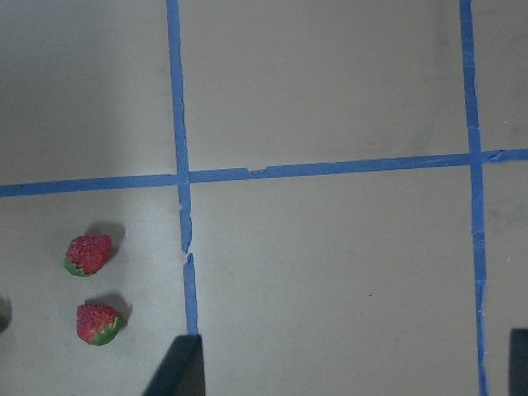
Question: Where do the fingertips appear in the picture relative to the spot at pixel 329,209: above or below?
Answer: Below.

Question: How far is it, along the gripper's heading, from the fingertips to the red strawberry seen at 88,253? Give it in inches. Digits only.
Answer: 9.0

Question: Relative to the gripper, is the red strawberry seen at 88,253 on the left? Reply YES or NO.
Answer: YES.

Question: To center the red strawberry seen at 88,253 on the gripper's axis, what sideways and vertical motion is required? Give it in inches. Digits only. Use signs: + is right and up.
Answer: [-7.6, -1.5]

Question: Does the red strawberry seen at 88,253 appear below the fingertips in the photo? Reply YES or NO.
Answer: NO.

